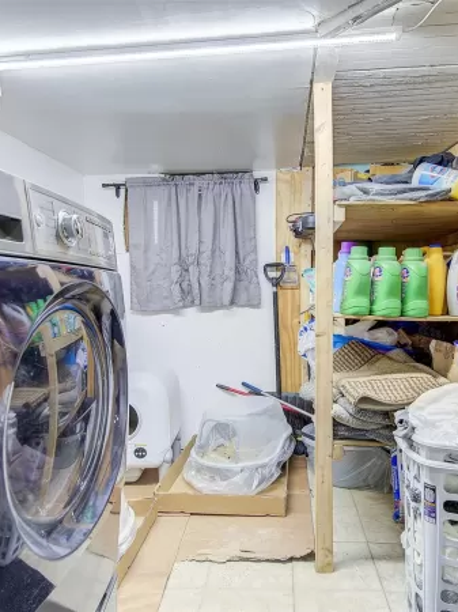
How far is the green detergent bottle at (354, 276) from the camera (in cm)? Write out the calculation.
Edge pixels: (360, 245), (354, 316)
Real span ≈ 28.5 cm
Span in the image = √((360 − 354)² + (316 − 245)²) = 71 px
Focal length ≈ 440 px
Distance from the camera = focal length × real span / span in the image = 440 × 28.5 / 71 = 176.6 cm
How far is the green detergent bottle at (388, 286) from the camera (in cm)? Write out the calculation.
Edge pixels: (386, 246), (386, 317)
Real span ≈ 28.4 cm
Span in the image = 317 − 246 = 71 px
Distance from the camera = focal length × real span / span in the image = 440 × 28.4 / 71 = 176.0 cm
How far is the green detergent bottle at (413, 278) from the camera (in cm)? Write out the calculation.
Edge pixels: (414, 247), (415, 317)
Real span ≈ 27.7 cm
Span in the image = √((415 − 414)² + (317 − 247)²) = 70 px
Distance from the camera = focal length × real span / span in the image = 440 × 27.7 / 70 = 174.1 cm
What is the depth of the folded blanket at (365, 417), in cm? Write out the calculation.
Edge pixels: (332, 404), (392, 425)
Real span ≈ 25.6 cm
Span in the image = √((392 − 332)² + (425 − 404)²) = 64 px
Distance from the camera = focal length × real span / span in the image = 440 × 25.6 / 64 = 176.0 cm
